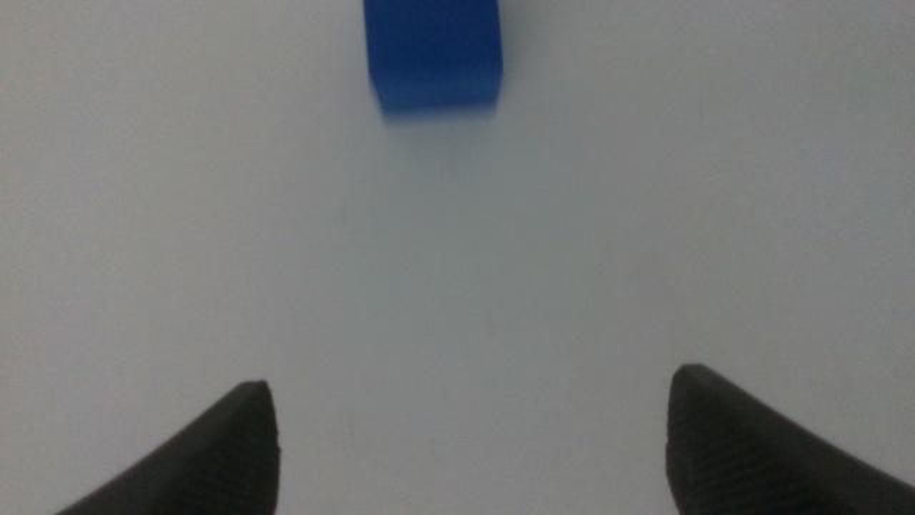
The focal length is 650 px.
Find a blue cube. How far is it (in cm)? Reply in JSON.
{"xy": [433, 37], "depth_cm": 24.3}
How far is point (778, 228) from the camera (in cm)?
28.8
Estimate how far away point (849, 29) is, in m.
0.295
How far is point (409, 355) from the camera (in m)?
0.286
